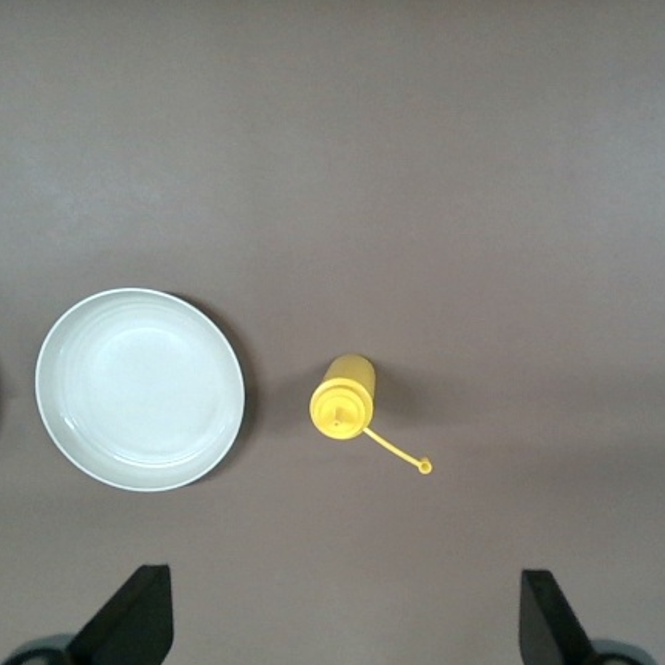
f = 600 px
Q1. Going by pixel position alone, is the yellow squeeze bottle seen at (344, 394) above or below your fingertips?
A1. In the picture, the yellow squeeze bottle seen at (344, 394) is above the fingertips.

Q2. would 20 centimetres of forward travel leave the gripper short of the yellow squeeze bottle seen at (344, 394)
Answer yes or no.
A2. yes

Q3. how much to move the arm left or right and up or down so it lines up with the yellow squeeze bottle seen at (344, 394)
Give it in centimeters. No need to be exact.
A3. Go 2 centimetres left and 1 centimetre up.

